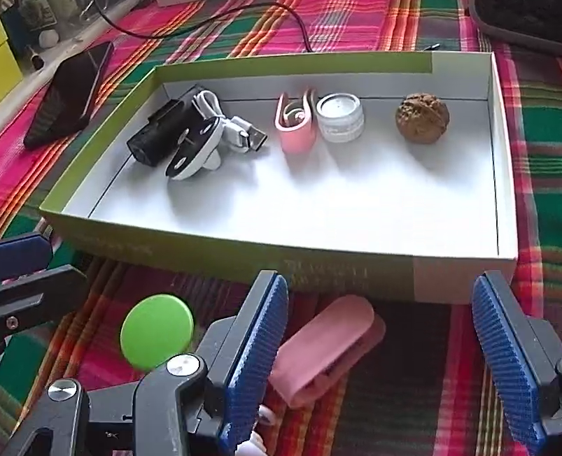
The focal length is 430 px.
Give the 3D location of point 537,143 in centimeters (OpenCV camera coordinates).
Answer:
(14.4, -4.6, 20.8)

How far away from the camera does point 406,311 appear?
17.2 centimetres

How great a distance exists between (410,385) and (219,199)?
143 millimetres

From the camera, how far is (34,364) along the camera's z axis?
0.203 metres

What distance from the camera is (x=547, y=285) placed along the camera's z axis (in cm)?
15.7

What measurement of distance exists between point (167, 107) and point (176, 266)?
12.2 cm

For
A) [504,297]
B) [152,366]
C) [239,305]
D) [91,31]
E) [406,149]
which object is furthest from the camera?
[91,31]

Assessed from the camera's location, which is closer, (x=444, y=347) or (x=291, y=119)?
(x=444, y=347)

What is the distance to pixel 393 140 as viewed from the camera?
235 millimetres

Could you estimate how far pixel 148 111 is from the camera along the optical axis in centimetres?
30.1

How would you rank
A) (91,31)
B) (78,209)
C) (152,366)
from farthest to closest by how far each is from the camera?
(91,31) → (78,209) → (152,366)

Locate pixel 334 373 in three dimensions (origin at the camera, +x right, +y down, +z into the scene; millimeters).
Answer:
(19, 56, 159)

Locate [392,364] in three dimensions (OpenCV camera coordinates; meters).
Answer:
(0.041, 0.054, 0.160)

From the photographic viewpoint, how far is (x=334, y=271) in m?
0.164

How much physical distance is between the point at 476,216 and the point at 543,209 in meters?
0.035

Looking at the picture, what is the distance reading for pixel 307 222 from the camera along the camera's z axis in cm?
21.5

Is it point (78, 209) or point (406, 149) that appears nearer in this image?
point (406, 149)

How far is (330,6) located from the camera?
0.380 meters

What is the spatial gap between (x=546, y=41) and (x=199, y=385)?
308 millimetres

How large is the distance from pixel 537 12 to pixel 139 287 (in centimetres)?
31.0

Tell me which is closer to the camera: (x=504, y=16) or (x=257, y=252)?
(x=257, y=252)

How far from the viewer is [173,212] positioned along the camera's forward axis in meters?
0.244

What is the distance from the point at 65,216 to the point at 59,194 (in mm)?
32
